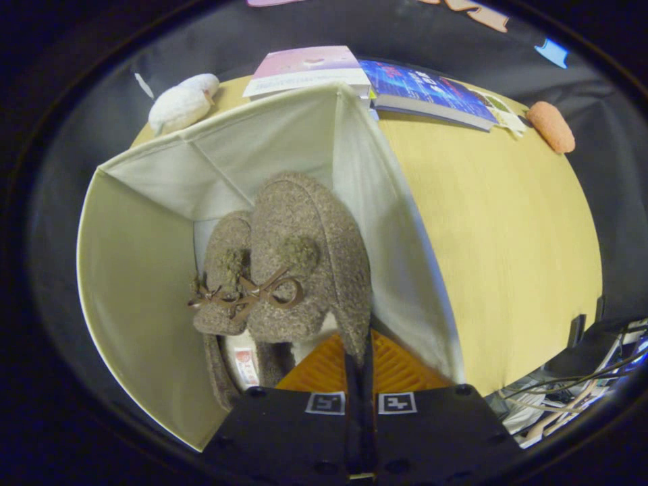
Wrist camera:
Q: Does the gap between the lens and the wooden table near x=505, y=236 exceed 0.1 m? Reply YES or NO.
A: YES
